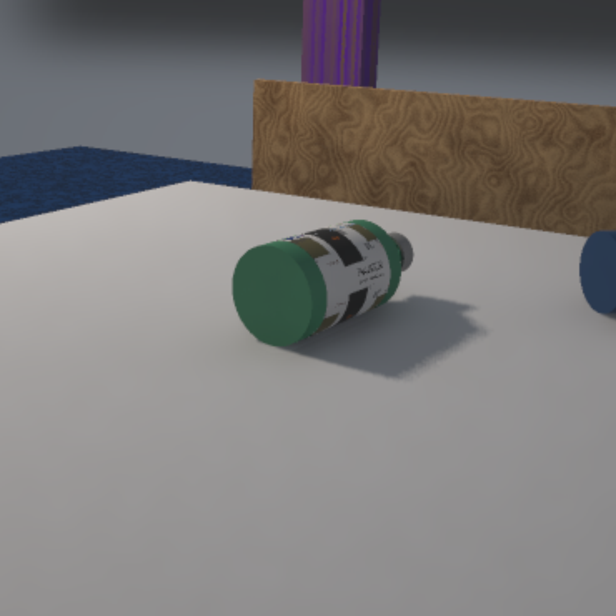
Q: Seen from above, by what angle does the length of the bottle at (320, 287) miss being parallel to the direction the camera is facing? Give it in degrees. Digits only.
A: 37
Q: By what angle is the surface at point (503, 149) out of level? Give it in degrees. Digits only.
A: 90
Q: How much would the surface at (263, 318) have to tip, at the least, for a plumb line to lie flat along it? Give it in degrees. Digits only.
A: 0
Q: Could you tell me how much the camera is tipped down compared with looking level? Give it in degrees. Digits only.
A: 19
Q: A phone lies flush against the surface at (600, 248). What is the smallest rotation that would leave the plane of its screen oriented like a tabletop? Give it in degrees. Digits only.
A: 90
